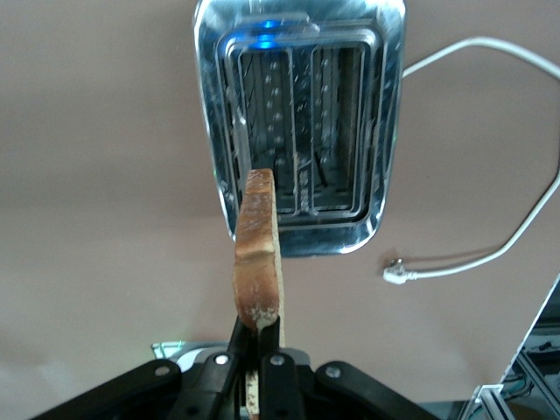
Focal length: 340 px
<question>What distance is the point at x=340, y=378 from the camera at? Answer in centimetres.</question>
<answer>10.5 cm</answer>
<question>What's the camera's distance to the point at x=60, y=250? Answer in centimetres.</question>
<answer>54.7 cm</answer>
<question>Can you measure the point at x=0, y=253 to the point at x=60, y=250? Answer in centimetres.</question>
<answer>9.8 cm</answer>
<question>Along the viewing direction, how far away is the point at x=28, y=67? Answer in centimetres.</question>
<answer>40.3 cm</answer>
